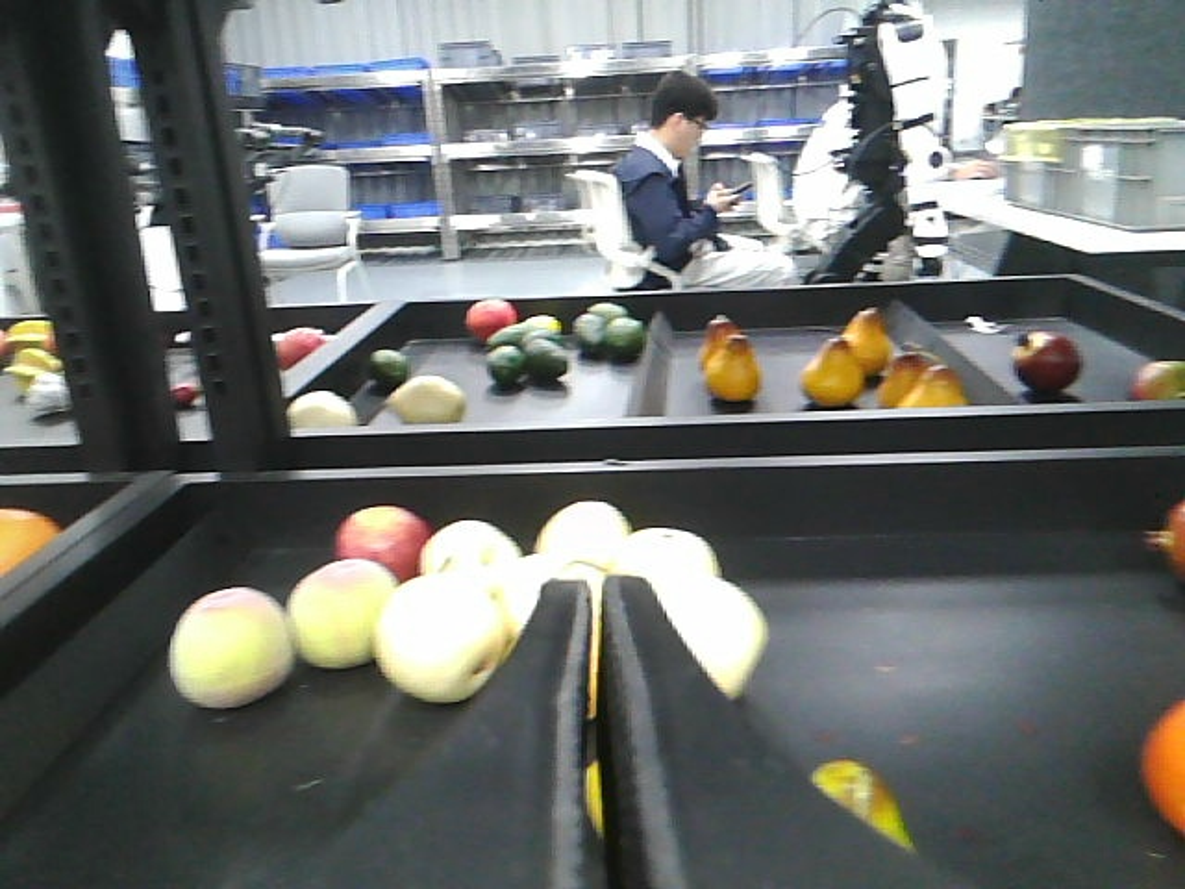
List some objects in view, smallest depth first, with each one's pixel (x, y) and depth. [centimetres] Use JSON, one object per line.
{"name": "orange fruit", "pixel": [1163, 749], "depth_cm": 46.9}
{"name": "red apple", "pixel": [393, 538], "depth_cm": 73.2}
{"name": "yellow pear", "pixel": [939, 386], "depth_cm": 99.5}
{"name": "red apple", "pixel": [1156, 380], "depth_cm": 100.3}
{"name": "yellow pear", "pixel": [902, 371], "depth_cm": 105.7}
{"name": "red apple", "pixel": [1045, 362], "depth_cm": 113.7}
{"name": "yellow pear", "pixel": [834, 376], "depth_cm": 114.9}
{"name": "yellow pear", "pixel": [732, 373], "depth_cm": 117.7}
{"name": "yellow pear", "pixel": [865, 332], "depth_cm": 124.5}
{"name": "yellow pear", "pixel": [719, 328], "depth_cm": 125.6}
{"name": "green avocado", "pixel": [547, 360], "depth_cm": 131.4}
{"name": "red apple", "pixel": [486, 317], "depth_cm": 153.7}
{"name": "gray plastic bin", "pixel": [1130, 173], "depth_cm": 199.0}

